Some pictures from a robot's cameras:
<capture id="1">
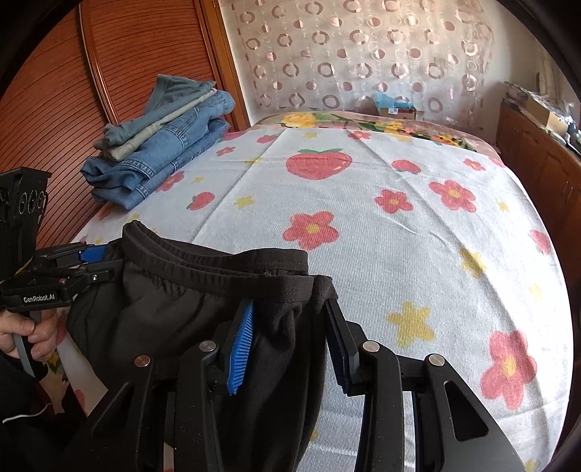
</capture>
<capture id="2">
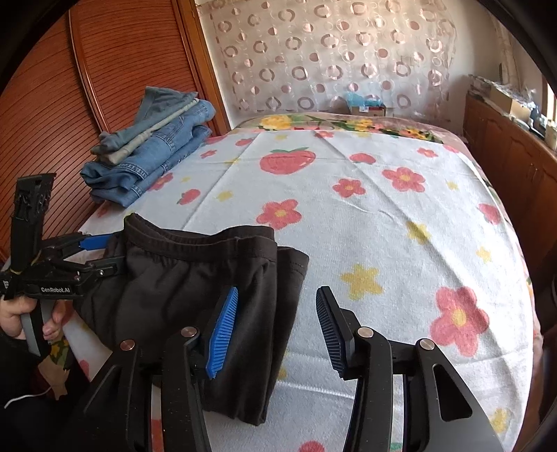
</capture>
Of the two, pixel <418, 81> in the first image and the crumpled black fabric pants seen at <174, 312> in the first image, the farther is pixel <418, 81> in the first image.
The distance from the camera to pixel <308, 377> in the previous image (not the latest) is 10.0 cm.
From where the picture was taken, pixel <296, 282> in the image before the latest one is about 11.2 cm away.
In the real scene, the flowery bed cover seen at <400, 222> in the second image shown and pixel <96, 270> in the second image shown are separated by 29.1 cm, point to point.
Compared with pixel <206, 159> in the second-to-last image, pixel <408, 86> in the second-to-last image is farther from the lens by 94.0 cm.
